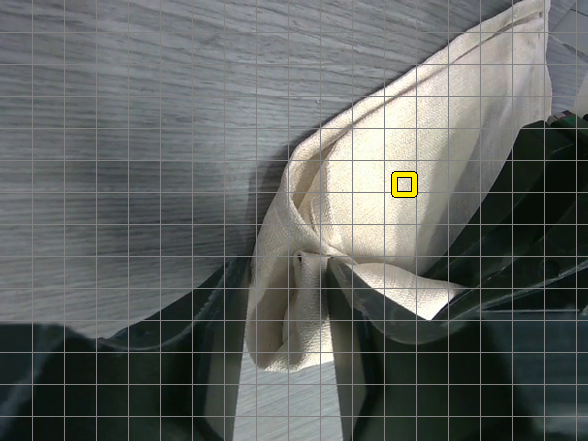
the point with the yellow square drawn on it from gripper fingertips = 8.0 cm
